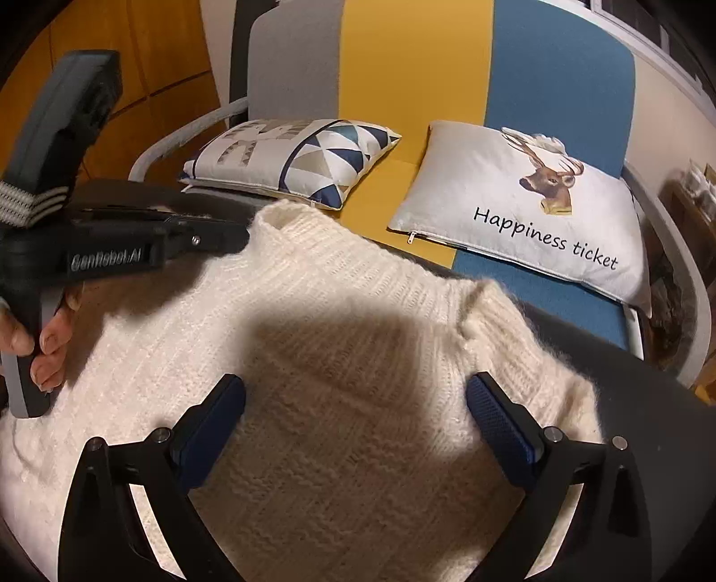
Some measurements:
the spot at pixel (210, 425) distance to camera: 0.074 metres
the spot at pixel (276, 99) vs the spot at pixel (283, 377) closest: the spot at pixel (283, 377)
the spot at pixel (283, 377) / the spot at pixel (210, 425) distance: 0.042 metres
